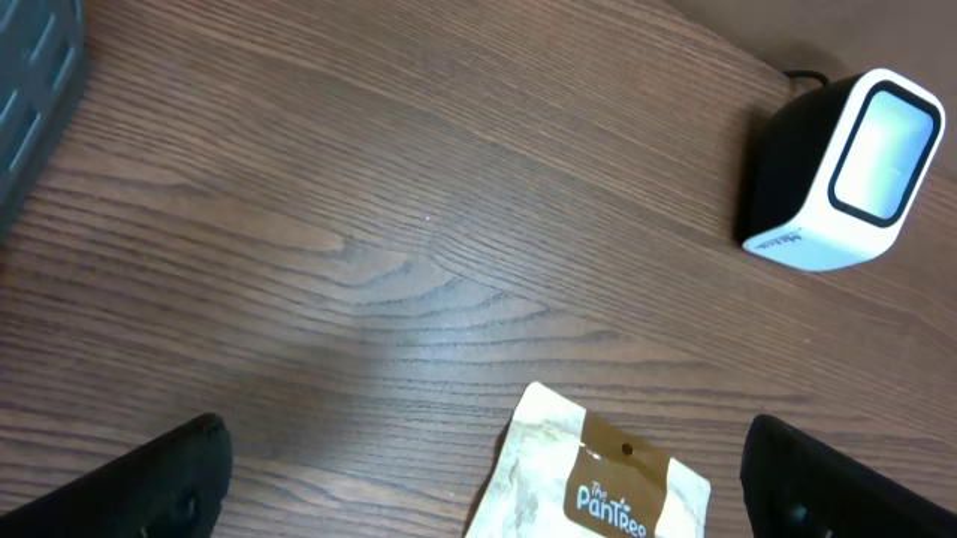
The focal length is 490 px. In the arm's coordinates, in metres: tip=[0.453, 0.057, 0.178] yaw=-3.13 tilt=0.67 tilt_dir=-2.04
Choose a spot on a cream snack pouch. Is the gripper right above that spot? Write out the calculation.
Cream snack pouch: pixel (583, 483)
Where the gripper would land: (361, 370)
Offset right in the image ≈ 0.129 m
Offset up in the image ≈ -0.066 m
Image right, in the arm's axes = (cos(yaw), sin(yaw)) = (cos(-3.13), sin(-3.13)) = (-1.000, -0.012)
Image up, in the arm's axes = (-sin(yaw), cos(yaw)) = (0.012, -1.000)
Move = offset right · image right + offset up · image up = 0.129 · (-1.000, -0.012) + (-0.066) · (0.012, -1.000) = (-0.130, 0.064) m
Target = tip + move = (0.453, 0.057) + (-0.130, 0.064) = (0.323, 0.121) m
Distance to move = √((-0.130)² + 0.064²) = 0.145 m
Lined up (within 0.02 m)? 0.145 ≥ 0.02, so no
